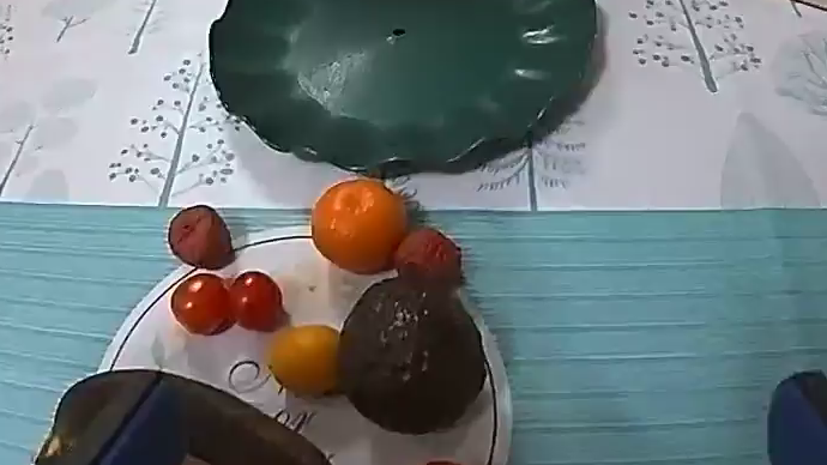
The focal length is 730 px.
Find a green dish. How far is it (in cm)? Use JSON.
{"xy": [391, 43], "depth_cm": 45.2}
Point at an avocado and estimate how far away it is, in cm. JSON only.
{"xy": [411, 340], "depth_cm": 27.6}
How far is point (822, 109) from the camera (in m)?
0.416
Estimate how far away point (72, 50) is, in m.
0.477
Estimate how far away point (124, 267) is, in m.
0.360
